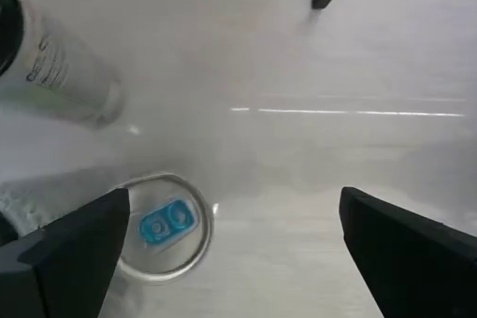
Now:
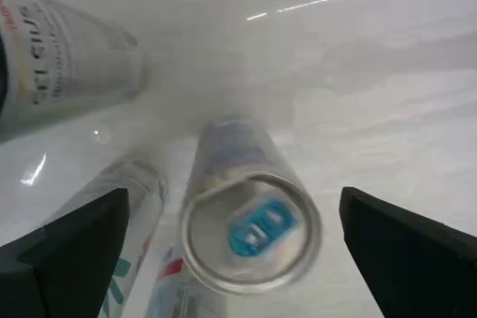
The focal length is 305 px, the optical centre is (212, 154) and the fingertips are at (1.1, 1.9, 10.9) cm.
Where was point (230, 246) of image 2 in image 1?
[139, 230]
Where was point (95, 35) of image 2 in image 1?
[87, 60]
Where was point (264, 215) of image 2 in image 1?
[170, 210]
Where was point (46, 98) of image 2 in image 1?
[35, 80]
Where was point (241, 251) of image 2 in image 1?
[147, 237]
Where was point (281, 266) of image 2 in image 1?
[178, 260]
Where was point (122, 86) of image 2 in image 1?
[96, 108]
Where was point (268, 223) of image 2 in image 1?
[173, 218]
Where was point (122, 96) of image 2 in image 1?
[93, 118]
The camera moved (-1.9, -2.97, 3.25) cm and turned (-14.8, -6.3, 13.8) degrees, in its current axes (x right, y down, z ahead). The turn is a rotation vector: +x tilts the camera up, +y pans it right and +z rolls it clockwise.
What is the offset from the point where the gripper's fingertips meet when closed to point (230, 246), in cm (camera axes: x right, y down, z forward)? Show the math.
Same point in image 1: (139, 230)
Lens distortion: small
Corrected for the turn = (139, 230) rotated by (14.8, 6.3, -13.8) degrees = (185, 160)
Disparity in y = 160 - 246 = -86 px
Pixels from centre = 160 - 154 = 6 px
Depth = (focal length * move down - pixels from centre * move ahead) / disparity = (305 * (-2.97) - 6 * 3.25) / (-86) = (-905.85 - 19.5) / (-86) = -925.35 / (-86) = 10.8 cm
Right of the camera = (x - centre x) * depth / focal length = (230 - 212) * 10.8 / 305 = 0.6 cm
Down from the camera = (y - centre y) * depth / focal length = (246 - 154) * 10.8 / 305 = 3.3 cm
Offset = (right, down, depth) - fingertips = (0.6, 3.3, 10.8) - (1.1, 1.9, 10.9) = (-0.5, 1.4, -0.1) cm
Between the fingers? maybe
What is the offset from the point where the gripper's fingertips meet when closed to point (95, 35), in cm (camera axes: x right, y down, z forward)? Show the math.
Same point in image 1: (87, 60)
Lens distortion: small
Corrected for the turn = (87, 60) rotated by (14.8, 6.3, -13.8) degrees = (84, 4)
Disparity in y = 4 - 35 = -31 px
Pixels from centre = 4 - 154 = -150 px
Depth = (focal length * move down - pixels from centre * move ahead) / disparity = (305 * (-2.97) - (-150) * 3.25) / (-31) = (-905.85 - (-487.5)) / (-31) = -418.35 / (-31) = 13.5 cm
Right of the camera = (x - centre x) * depth / focal length = (95 - 212) * 13.5 / 305 = -5.2 cm
Down from the camera = (y - centre y) * depth / focal length = (35 - 154) * 13.5 / 305 = -5.3 cm
Offset = (right, down, depth) - fingertips = (-5.2, -5.3, 13.5) - (1.1, 1.9, 10.9) = (-6.3, -7.2, 2.6) cm
Between the fingers? no
